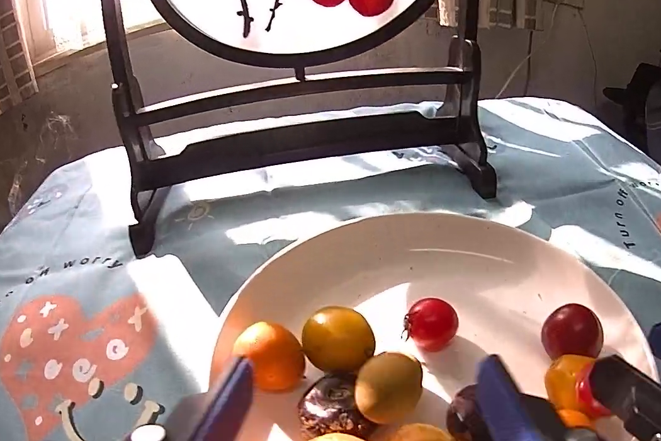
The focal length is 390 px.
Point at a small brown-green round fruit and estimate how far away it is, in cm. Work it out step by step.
Position in the image: (389, 380)
Edges: (355, 388), (422, 388)
Apparent span = 422 - 355 = 67 px
Physical span: about 3.0 cm
Depth = focal length * physical span / apparent span = 390 * 3.0 / 67 = 17.5 cm
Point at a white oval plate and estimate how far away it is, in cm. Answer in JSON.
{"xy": [502, 277], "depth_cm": 27.2}
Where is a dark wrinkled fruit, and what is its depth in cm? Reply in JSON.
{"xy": [466, 425], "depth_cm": 15.7}
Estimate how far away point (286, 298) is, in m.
0.245
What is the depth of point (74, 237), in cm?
32.9
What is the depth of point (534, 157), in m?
0.426
